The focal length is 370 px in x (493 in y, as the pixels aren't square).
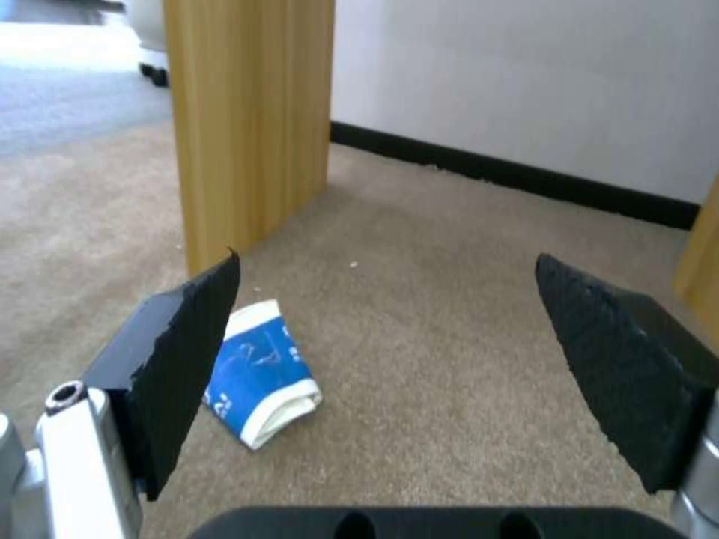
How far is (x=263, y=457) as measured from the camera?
0.988 feet

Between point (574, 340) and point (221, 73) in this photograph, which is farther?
point (221, 73)

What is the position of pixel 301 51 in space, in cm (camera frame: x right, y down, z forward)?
(-10.2, -28.9, 63.7)

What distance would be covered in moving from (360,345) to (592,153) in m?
0.750

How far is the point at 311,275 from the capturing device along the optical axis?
0.521m

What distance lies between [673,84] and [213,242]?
937 millimetres

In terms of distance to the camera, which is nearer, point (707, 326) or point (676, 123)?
point (707, 326)

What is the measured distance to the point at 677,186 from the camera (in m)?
0.801

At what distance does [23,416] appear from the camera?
0.312 metres

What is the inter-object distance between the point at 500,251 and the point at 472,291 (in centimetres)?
14.3

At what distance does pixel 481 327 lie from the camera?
0.458m

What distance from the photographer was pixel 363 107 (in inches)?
40.37

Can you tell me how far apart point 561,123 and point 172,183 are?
2.863 feet

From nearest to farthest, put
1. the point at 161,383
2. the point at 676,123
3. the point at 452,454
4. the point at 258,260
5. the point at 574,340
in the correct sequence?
the point at 161,383 → the point at 574,340 → the point at 452,454 → the point at 258,260 → the point at 676,123

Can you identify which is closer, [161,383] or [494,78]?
[161,383]

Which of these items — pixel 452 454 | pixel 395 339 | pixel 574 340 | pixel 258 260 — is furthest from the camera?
pixel 258 260

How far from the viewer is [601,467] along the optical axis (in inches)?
12.79

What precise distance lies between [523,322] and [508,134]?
0.548 metres

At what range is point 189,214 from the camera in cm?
46.4

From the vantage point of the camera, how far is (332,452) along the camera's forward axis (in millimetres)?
307

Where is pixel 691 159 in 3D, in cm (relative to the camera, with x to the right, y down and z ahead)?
(72.4, -18.0, 77.9)

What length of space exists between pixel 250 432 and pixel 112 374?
254 millimetres

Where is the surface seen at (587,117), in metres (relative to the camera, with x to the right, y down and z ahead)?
(0.527, -0.264, 0.827)
